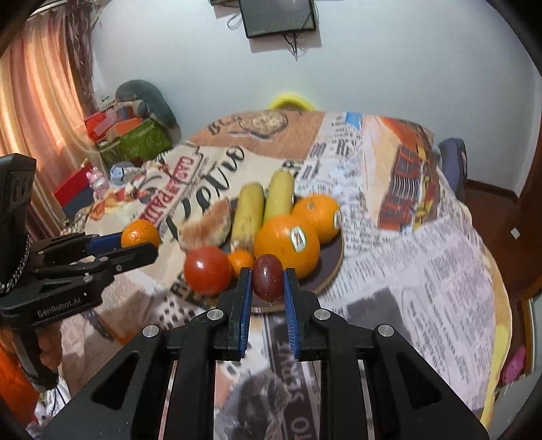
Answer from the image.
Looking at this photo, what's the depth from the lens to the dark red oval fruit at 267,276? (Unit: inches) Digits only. 4.3
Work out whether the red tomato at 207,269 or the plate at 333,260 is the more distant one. plate
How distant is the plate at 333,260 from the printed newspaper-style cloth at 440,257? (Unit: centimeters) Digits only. 15.3
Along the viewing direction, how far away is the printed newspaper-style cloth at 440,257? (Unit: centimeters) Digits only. 19.8
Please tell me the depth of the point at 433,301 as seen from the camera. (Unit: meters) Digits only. 0.166
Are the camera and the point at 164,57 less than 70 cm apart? No
